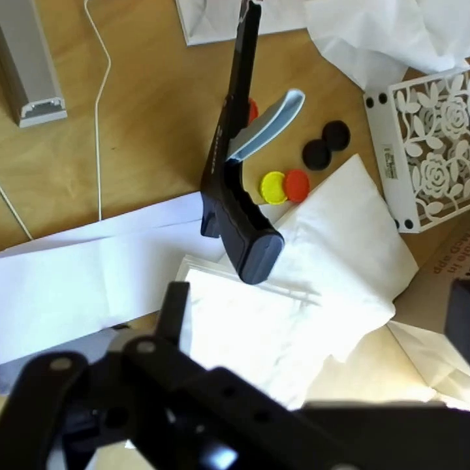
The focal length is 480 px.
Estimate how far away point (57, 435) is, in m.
0.089
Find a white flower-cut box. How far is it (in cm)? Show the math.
Location: (430, 113)
Endpoints: (421, 78), (454, 216)
Apparent span = √((454 − 421)² + (216 − 78)²) = 142 px
Real span ≈ 15.2 cm
Distance = focal length × real span / apparent span = 480 × 15.2 / 142 = 51.4 cm
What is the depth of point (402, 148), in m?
0.485
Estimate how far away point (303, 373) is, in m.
0.475
